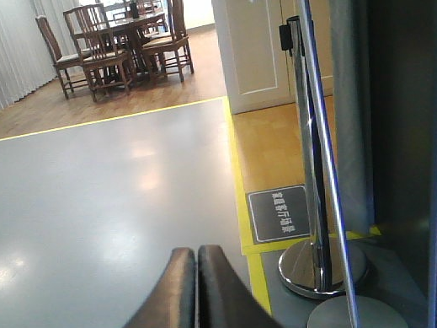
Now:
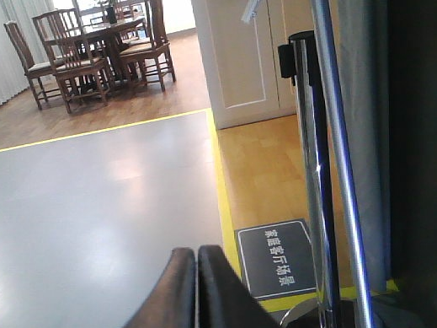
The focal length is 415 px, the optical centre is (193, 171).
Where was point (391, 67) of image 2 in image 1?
[371, 45]
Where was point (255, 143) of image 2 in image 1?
[266, 125]
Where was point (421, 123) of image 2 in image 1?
[392, 88]
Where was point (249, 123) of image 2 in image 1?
[262, 109]
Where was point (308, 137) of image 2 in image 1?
[303, 98]
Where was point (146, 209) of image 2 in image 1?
[168, 179]
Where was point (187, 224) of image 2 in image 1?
[204, 189]
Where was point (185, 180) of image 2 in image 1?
[203, 156]
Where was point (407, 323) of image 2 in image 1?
[384, 257]
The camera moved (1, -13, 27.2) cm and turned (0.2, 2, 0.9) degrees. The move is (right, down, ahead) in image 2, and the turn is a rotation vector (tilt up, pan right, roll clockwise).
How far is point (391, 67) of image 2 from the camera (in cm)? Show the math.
Match in image 1: (371, 45)
Lens distortion: small
Corrected for the turn = (371, 45) rotated by (-0.2, -2, -0.9) degrees = (352, 46)
Parallax in x = 352 - 391 = -39 px
Pixels from centre = 352 - 193 = 159 px
Depth = (focal length * move right - pixels from centre * move ahead) / parallax = (415 * 1 - 159 * 27.2) / (-39) = (415 - 4324.8) / (-39) = -3909.8 / (-39) = 100.3 cm
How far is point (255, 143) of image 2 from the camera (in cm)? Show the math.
Match in image 1: (266, 125)
Lens distortion: small
Corrected for the turn = (266, 125) rotated by (-0.2, -2, -0.9) degrees = (250, 126)
Parallax in y = 126 - 143 = -17 px
Pixels from centre = 126 - 171 = -45 px
Depth = (focal length * move down - pixels from centre * move ahead) / parallax = (415 * (-13) - (-45) * 27.2) / (-17) = (-5395 - (-1224)) / (-17) = -4171 / (-17) = 245.4 cm
